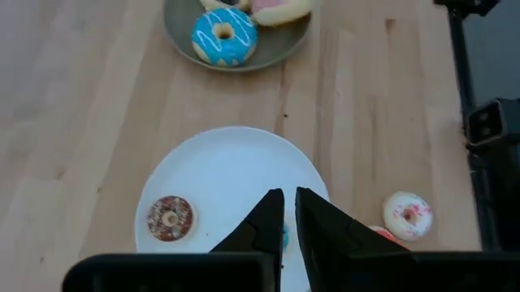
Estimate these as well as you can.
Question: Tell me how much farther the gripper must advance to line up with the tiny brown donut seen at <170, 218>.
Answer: 5.2 in

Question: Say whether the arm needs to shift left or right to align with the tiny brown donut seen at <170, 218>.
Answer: Left

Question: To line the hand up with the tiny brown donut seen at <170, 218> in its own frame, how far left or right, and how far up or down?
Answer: 4.1 in to the left; 4.1 in down

